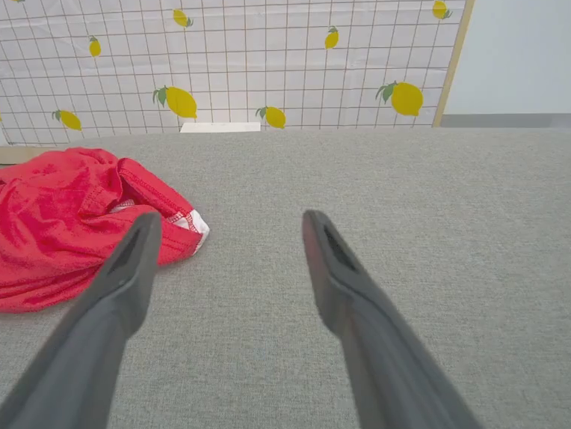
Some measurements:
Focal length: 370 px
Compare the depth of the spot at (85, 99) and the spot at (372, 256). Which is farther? the spot at (85, 99)
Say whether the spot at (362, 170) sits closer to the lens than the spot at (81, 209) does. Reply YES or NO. NO
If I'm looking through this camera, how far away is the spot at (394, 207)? 35.9 cm
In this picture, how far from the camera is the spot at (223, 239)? 31.7 cm
